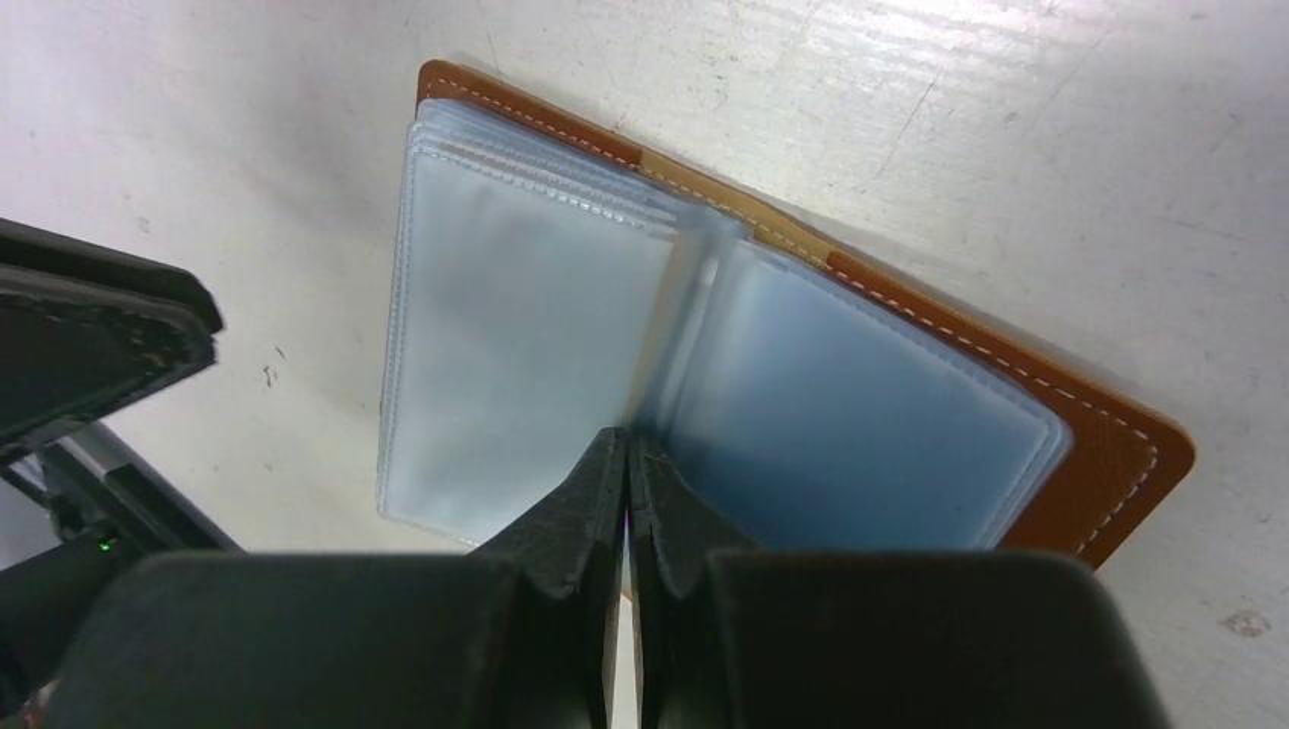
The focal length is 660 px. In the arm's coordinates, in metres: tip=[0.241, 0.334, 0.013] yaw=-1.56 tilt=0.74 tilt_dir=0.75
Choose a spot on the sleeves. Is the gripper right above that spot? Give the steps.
Sleeves: pixel (517, 334)
Going straight down, the gripper lands at: (641, 433)
Gap right in the image ~ -0.023 m
Gap up in the image ~ 0.024 m
Image right, in the arm's axes = (cos(yaw), sin(yaw)) = (cos(-1.56), sin(-1.56)) = (0.011, -1.000)
Image up, in the arm's axes = (-sin(yaw), cos(yaw)) = (1.000, 0.011)
Move = gap right * image right + gap up * image up = -0.023 * (0.011, -1.000) + 0.024 * (1.000, 0.011) = (0.024, 0.023) m
New position = tip + move = (0.241, 0.334) + (0.024, 0.023) = (0.265, 0.357) m
Distance to move = sqrt(0.024**2 + 0.023**2) = 0.033 m
Lined up (within 0.02 m)? 0.033 >= 0.02, so no
